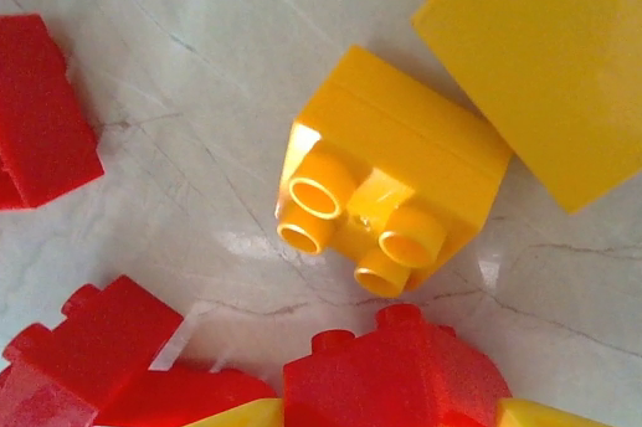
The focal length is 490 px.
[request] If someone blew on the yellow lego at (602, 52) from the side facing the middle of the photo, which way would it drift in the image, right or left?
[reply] right
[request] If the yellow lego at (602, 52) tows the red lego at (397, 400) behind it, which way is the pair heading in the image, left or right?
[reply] right
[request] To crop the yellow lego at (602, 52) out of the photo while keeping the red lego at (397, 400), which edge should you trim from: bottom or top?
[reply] top
